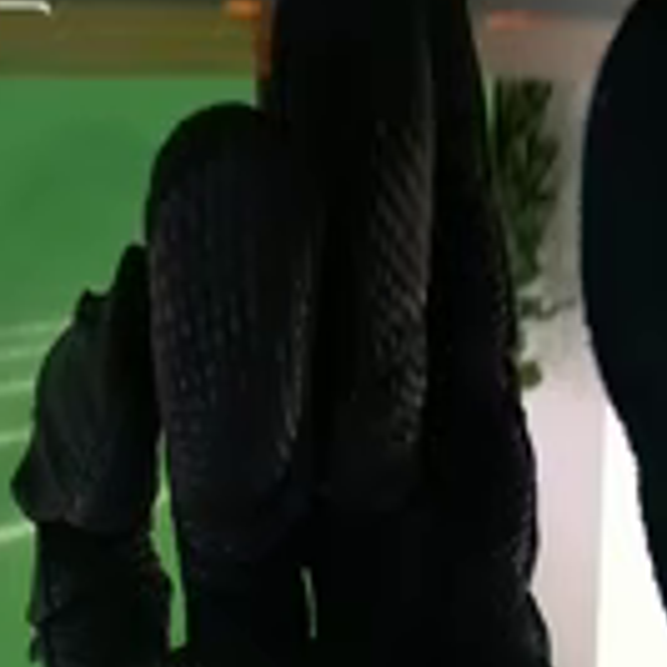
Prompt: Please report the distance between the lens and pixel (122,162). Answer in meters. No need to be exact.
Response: 1.17

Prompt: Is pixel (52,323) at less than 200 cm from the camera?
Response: Yes.

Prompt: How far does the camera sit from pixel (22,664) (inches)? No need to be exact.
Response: 46

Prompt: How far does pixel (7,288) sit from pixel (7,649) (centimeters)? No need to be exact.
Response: 43

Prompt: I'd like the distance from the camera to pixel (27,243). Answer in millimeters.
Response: 1105

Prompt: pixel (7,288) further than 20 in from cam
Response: Yes.

